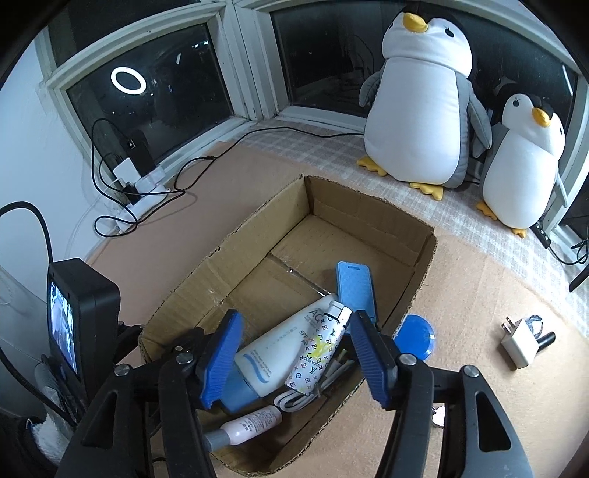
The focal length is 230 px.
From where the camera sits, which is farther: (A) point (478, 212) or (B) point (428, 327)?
(A) point (478, 212)

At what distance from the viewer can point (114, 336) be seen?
0.299ft

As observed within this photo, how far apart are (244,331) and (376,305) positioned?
5.34 inches

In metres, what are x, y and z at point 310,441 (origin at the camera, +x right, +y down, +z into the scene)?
(0.010, 0.119, 0.109)

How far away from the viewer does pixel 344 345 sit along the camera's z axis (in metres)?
0.18

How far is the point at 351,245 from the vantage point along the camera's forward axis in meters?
0.26

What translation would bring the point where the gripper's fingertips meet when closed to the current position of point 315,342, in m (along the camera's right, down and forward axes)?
(0.015, 0.033, 0.044)

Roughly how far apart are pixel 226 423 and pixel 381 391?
0.429 ft

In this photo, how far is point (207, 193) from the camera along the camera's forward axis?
0.38 metres

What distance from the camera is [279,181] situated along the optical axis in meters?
0.36

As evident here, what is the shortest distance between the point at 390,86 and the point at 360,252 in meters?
0.24

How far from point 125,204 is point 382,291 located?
0.48 m

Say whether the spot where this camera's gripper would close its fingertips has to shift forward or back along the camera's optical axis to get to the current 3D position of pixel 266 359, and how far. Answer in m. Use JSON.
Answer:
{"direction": "forward", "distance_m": 0.042}

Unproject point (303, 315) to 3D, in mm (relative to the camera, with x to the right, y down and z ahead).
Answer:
(7, 54, 200)

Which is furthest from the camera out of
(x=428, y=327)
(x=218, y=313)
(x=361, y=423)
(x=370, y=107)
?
(x=370, y=107)

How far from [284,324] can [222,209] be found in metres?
0.23

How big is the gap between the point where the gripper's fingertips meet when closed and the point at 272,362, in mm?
68

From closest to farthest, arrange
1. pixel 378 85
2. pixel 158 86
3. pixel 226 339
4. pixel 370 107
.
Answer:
pixel 226 339 < pixel 378 85 < pixel 370 107 < pixel 158 86

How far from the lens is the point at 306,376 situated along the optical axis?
0.525ft

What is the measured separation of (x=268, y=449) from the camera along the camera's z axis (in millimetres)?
151

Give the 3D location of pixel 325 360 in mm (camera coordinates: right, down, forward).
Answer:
(24, 84, 167)

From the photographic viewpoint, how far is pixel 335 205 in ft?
0.86

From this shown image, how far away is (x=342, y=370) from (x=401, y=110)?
0.31 meters

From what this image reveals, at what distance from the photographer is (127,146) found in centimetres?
32.1

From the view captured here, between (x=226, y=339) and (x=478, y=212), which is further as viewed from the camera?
(x=478, y=212)

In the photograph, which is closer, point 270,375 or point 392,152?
point 270,375

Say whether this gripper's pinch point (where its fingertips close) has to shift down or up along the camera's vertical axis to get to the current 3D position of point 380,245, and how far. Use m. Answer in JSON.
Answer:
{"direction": "up", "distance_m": 0.048}
